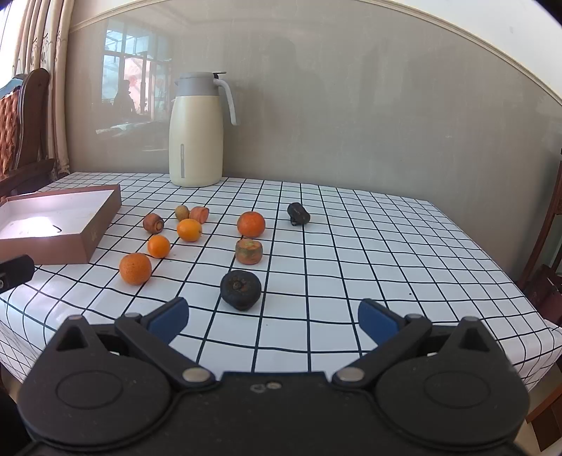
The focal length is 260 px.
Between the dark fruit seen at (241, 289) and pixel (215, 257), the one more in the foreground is the dark fruit seen at (241, 289).
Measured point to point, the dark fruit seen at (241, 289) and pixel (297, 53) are sixty centimetres apart.
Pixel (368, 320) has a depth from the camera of twelve centimetres.
